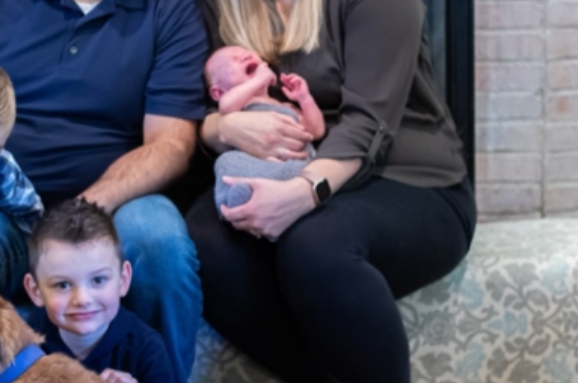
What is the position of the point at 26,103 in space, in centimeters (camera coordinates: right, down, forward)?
(-53, -18, 241)

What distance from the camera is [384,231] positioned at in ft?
7.51

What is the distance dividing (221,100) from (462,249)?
1.87ft

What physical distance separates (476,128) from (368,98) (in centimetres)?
84

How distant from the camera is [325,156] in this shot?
231cm

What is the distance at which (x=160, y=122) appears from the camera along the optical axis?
2439mm

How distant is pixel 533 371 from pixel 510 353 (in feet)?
0.21

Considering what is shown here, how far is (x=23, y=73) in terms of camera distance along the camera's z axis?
7.89ft

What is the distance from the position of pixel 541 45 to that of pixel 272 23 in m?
0.89

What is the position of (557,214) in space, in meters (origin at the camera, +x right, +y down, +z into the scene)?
(0.68, 0.06, 3.17)

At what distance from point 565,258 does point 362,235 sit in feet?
1.98

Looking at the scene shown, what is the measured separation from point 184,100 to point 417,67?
0.47m

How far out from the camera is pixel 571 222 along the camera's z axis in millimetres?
2997

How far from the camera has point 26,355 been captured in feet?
5.80

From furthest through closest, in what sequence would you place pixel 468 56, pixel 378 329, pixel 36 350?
pixel 468 56, pixel 378 329, pixel 36 350

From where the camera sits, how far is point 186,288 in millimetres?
2212

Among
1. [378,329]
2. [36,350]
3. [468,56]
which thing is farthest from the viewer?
[468,56]

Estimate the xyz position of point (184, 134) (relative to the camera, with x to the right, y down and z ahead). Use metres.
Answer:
(-0.21, -0.11, 2.44)

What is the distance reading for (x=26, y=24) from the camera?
7.95ft

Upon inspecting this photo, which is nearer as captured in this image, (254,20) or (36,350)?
(36,350)

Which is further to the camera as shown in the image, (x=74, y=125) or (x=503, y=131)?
(x=503, y=131)

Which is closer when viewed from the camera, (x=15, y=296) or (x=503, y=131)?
(x=15, y=296)

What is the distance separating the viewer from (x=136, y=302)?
221 centimetres
